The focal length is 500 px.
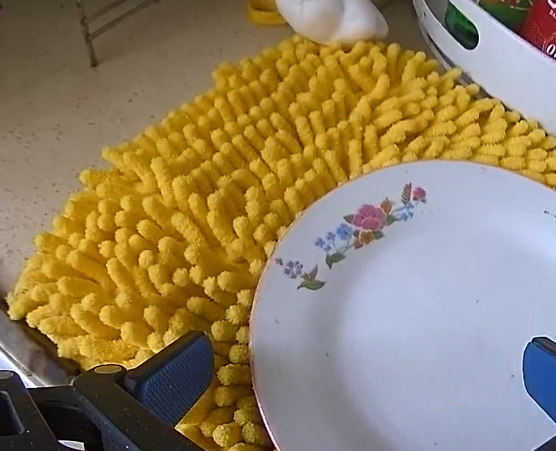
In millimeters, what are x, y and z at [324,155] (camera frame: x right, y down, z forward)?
(21, -32, 228)

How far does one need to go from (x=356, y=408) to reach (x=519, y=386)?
6.3cm

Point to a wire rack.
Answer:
(86, 16)

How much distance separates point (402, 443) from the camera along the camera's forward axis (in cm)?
15.5

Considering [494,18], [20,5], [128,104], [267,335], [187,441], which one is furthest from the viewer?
[20,5]

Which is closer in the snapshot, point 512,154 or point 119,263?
point 119,263

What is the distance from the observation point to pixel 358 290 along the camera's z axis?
189 mm

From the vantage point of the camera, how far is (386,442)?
15.5 centimetres

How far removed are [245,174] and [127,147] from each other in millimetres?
58

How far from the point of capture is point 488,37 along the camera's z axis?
0.241 metres

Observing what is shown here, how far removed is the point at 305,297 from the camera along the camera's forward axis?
0.182 metres

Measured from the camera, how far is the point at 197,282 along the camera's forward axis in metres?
0.183

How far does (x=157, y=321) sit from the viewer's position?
16.8 centimetres

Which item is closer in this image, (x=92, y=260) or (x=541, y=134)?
(x=92, y=260)

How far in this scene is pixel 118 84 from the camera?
281mm

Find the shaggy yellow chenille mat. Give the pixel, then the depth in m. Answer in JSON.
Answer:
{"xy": [274, 177], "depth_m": 0.216}

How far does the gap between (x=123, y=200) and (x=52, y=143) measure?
0.308 feet

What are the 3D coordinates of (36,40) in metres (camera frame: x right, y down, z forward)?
(-0.178, -0.129, 0.310)

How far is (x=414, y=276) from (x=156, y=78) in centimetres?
19.1
